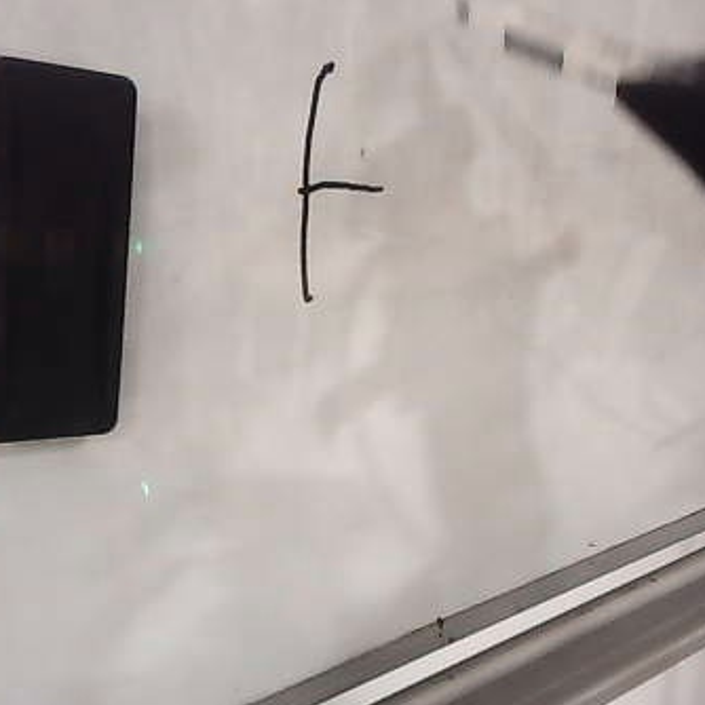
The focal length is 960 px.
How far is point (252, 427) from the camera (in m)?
0.422
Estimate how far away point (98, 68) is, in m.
0.334
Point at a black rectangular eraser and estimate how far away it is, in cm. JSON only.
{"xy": [45, 131], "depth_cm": 30.9}
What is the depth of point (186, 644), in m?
0.438
